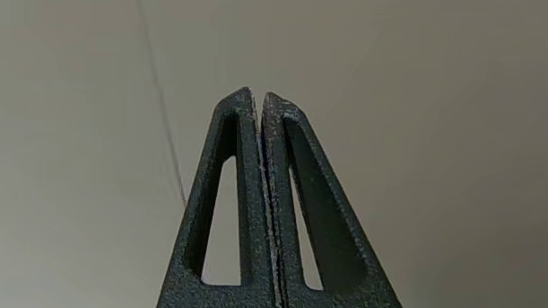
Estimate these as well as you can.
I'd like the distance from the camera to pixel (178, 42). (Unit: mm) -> 305
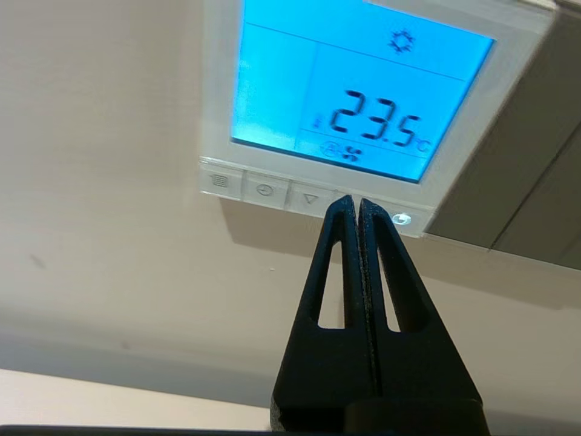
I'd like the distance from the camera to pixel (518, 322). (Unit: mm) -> 212
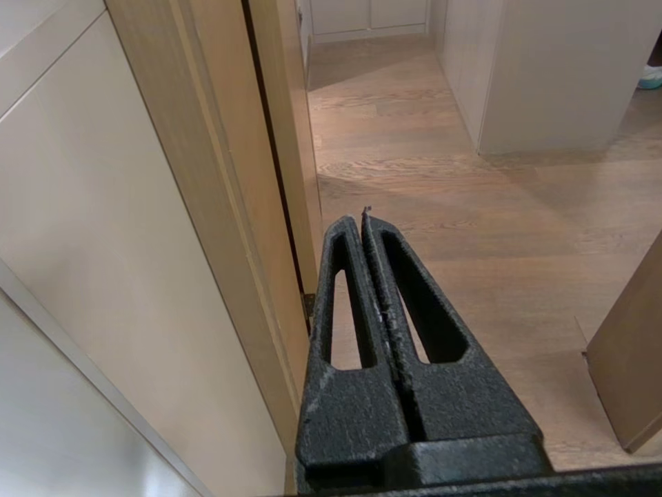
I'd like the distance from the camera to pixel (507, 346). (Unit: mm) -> 1080
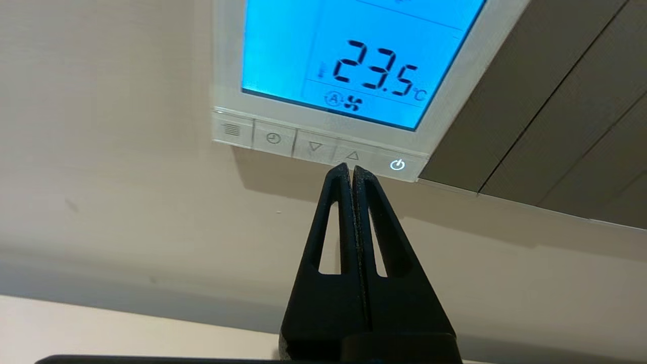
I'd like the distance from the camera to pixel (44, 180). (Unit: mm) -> 182
